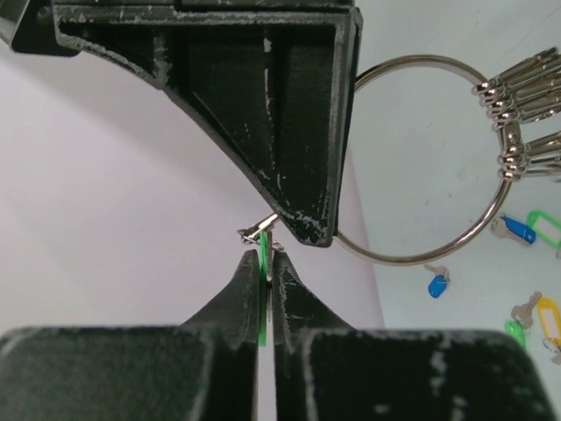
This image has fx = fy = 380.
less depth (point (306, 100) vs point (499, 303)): Point (306, 100)
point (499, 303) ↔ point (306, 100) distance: 45.8 cm
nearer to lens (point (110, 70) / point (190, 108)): Point (190, 108)
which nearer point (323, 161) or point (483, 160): Point (323, 161)
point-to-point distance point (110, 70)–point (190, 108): 64.0 cm
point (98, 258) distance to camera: 62.4 cm
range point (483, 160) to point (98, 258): 59.2 cm
